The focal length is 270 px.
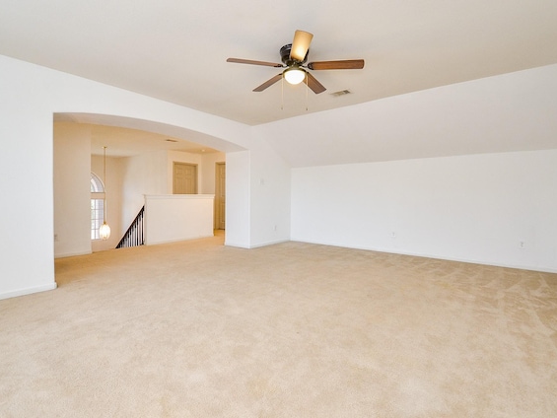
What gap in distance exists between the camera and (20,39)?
2.79 m

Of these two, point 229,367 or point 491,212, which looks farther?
point 491,212

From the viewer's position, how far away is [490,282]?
351 centimetres

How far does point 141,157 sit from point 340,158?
7.39 m

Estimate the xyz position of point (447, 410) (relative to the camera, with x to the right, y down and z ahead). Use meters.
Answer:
(0.90, 1.08, 1.41)

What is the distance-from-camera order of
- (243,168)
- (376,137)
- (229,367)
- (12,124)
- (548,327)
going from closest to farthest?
(229,367), (548,327), (12,124), (376,137), (243,168)

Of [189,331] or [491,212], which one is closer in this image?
[189,331]

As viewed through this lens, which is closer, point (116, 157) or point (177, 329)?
point (177, 329)

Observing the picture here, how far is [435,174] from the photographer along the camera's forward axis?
496 centimetres

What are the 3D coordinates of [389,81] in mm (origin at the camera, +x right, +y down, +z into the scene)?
(1456, -1661, 3455)

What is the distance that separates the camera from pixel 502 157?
169 inches

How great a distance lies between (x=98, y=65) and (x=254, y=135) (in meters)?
3.16

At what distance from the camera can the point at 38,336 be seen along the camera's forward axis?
227 centimetres

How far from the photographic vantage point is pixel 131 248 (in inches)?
236

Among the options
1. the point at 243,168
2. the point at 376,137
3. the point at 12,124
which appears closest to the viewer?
the point at 12,124

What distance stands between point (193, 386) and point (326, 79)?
343 cm

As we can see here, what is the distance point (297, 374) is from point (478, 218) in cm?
442

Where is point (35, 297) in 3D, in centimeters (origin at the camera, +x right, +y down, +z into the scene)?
(-267, 97, 315)

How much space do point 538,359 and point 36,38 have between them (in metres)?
5.06

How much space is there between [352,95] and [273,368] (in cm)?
368

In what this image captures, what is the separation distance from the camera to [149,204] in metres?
6.63

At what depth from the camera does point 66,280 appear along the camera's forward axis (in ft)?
12.3

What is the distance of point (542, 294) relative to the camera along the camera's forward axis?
3036 millimetres
